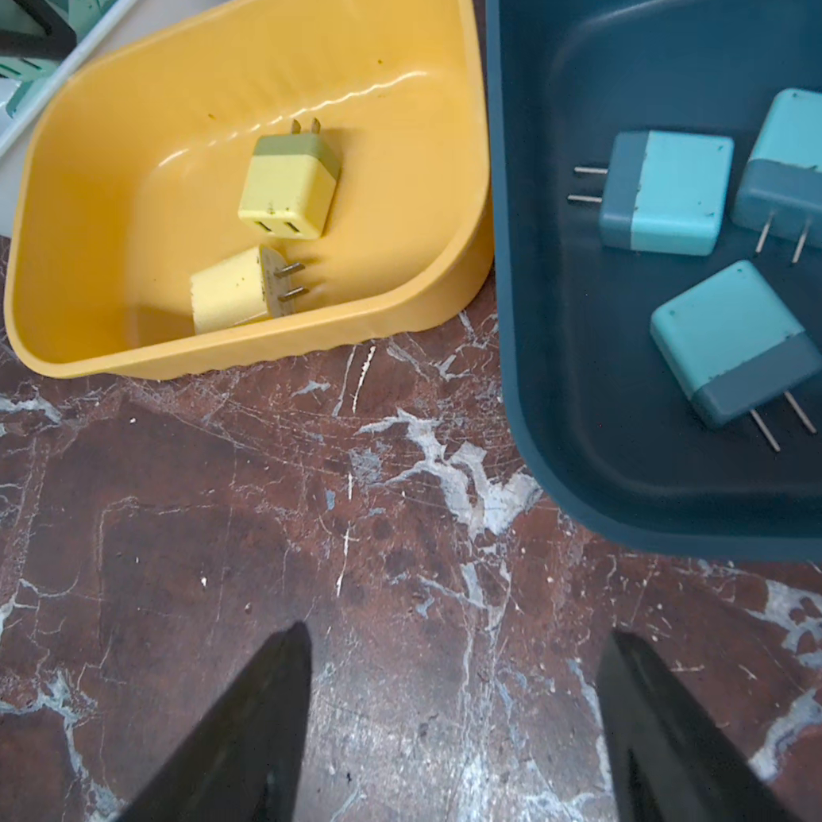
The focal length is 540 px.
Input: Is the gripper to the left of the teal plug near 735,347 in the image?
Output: Yes
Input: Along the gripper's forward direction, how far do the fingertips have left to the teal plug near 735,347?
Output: Approximately 4.3 in
